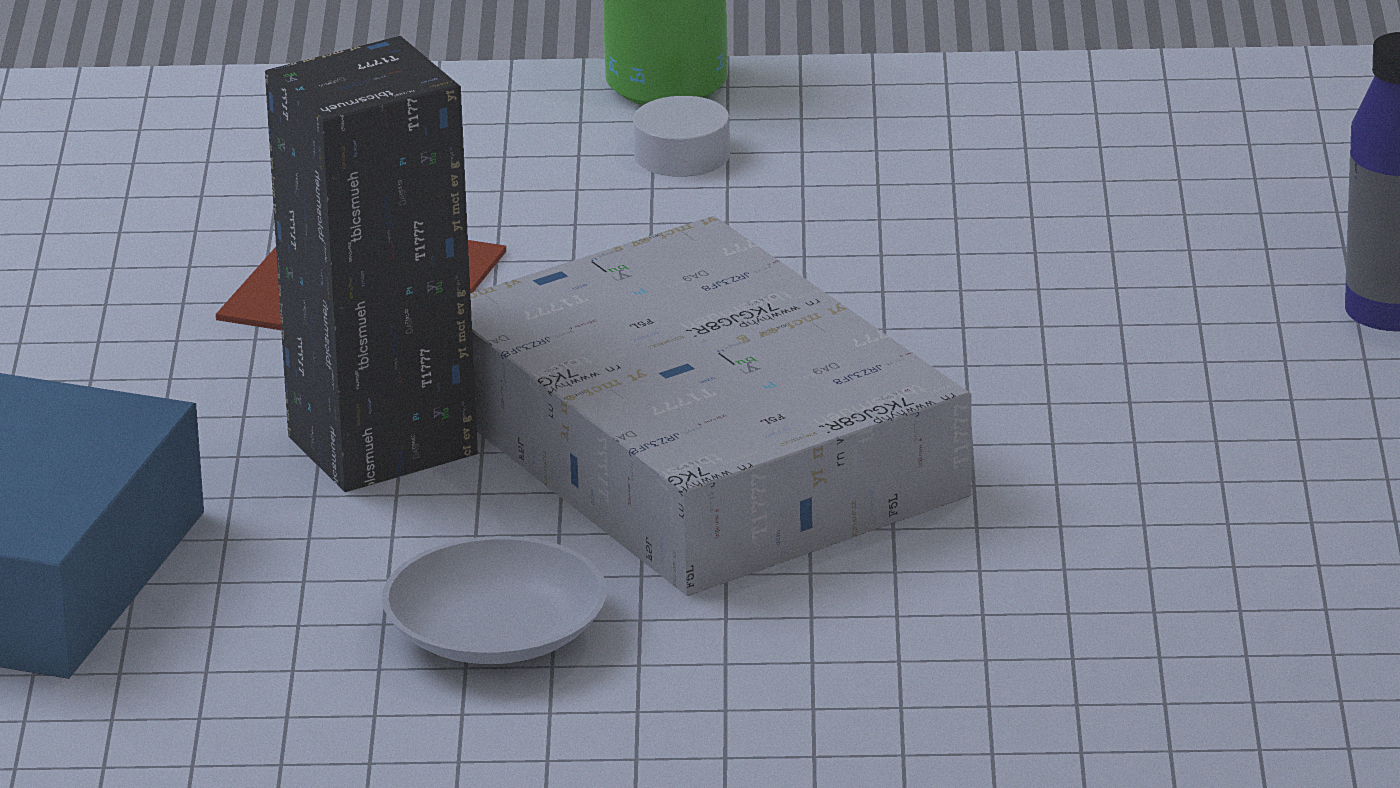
(1) I'm wondering whether the cylinder at 681,136 is less wide than 2.8 cm.
Solution: No
(2) The box at 372,261 — real length?
Solution: 20 cm
(3) Could you tell me the width of the box at 372,261?
Solution: 9 cm
(4) Give an estimate of the distance between the cylinder at 681,136 and the box at 372,261.
Solution: 34 cm
